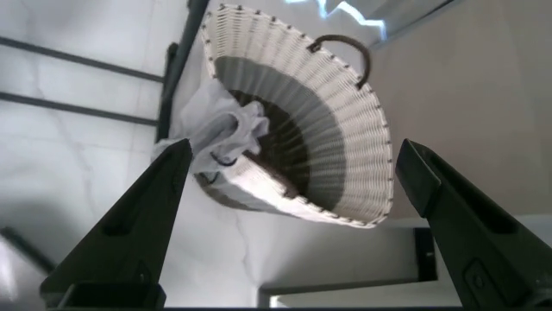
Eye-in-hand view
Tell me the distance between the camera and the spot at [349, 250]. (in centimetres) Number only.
108.5
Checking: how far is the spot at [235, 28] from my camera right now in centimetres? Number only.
58.2
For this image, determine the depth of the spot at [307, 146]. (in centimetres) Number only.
85.9
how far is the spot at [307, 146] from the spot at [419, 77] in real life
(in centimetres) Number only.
60.9
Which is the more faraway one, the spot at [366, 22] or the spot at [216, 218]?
spot at [366, 22]
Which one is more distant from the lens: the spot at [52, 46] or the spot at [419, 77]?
spot at [419, 77]
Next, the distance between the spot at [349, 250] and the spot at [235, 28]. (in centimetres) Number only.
88.9
